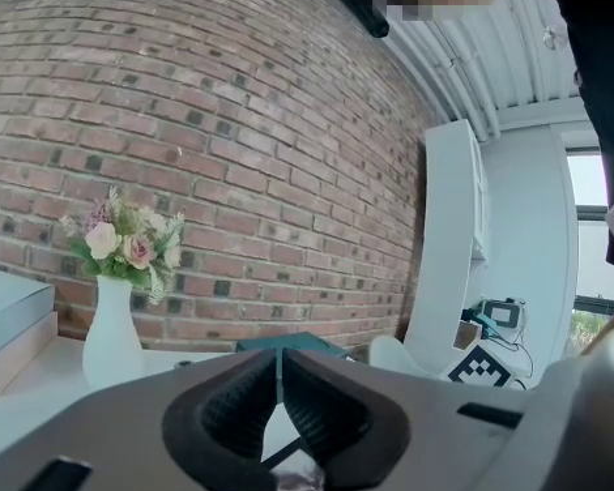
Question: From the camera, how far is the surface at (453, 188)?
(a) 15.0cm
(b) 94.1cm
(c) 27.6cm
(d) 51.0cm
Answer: (b) 94.1cm

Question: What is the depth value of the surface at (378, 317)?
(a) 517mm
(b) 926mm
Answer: (b) 926mm

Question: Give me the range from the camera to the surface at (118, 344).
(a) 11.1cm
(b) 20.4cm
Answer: (b) 20.4cm

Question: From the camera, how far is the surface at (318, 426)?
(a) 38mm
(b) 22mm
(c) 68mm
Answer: (c) 68mm

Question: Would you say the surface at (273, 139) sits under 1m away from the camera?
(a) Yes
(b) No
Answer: (a) Yes

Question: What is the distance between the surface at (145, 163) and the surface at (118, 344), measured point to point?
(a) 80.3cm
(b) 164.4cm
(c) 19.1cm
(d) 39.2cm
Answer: (d) 39.2cm

